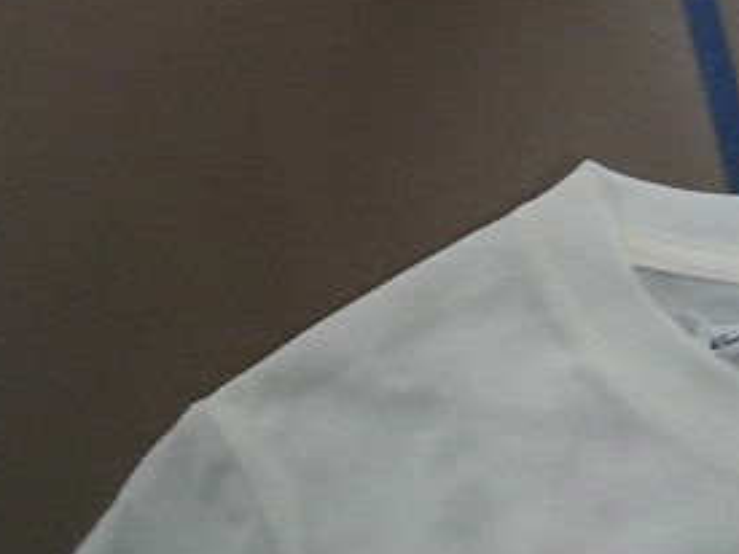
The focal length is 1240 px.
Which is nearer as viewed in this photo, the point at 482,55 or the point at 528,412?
the point at 528,412

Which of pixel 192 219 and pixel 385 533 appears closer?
pixel 385 533

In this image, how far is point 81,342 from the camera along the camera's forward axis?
37.5cm

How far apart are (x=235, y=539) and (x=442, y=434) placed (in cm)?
6.5

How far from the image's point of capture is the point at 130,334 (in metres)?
0.37

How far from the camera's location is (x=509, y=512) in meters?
0.35

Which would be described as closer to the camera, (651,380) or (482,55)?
(651,380)

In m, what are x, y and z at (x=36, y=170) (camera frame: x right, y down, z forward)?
(-0.105, -0.033, 0.389)

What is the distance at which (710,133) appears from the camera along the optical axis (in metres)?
0.37

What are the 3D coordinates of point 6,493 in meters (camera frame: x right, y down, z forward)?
(-0.106, 0.063, 0.367)

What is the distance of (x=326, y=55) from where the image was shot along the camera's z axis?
1.272 ft

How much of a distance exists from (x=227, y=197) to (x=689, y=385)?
0.15 metres

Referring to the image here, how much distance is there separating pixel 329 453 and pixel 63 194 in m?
0.12

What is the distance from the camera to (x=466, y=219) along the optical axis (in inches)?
14.60

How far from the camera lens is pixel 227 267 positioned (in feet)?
1.23

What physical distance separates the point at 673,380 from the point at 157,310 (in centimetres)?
15.1

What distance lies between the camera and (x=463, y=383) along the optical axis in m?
0.36

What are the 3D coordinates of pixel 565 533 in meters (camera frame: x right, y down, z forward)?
(0.053, 0.069, 0.345)

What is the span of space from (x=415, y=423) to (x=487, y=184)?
75 millimetres

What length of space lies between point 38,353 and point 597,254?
16.9 centimetres

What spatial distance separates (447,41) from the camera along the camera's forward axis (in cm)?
38.4
